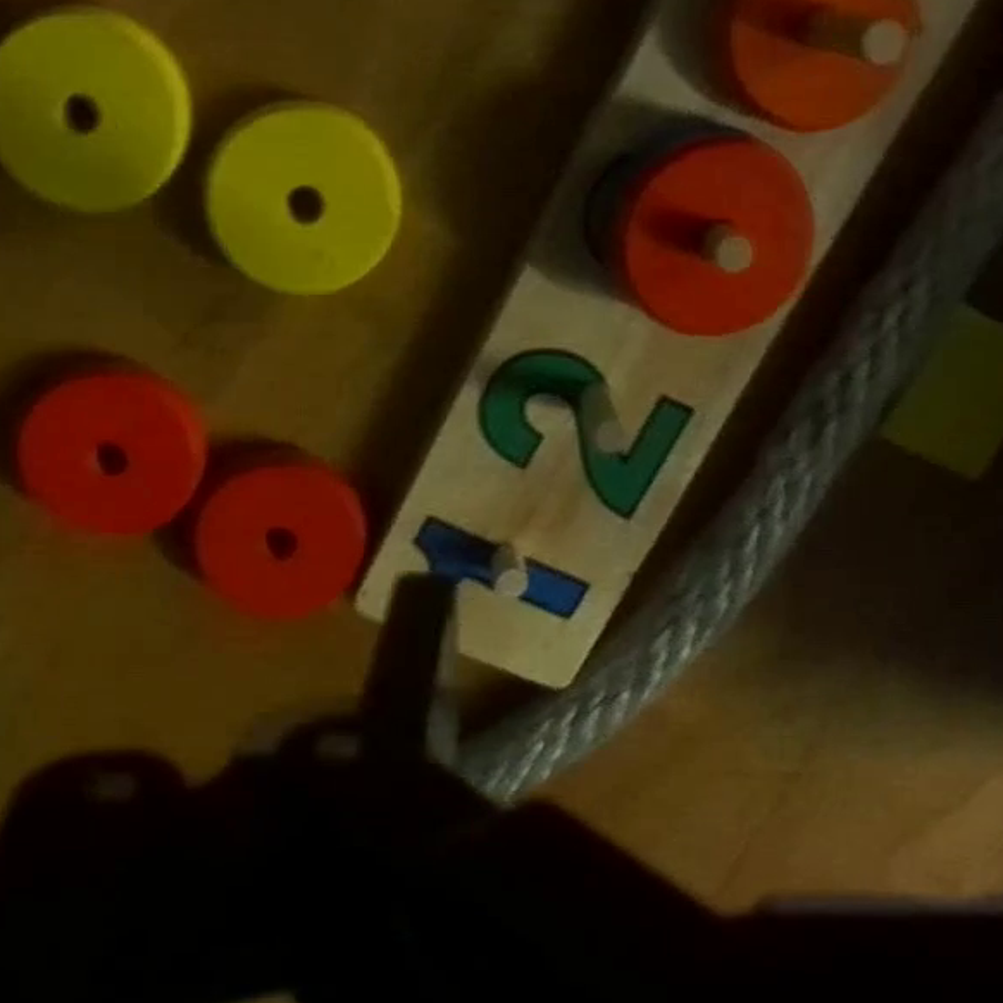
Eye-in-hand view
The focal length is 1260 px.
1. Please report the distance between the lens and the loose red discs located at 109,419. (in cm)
The depth is 25.4 centimetres.
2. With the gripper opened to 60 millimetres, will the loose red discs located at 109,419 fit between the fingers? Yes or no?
yes
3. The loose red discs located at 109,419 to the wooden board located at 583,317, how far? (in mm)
Looks like 97 millimetres.
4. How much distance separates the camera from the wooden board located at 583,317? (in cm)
25.4 centimetres.
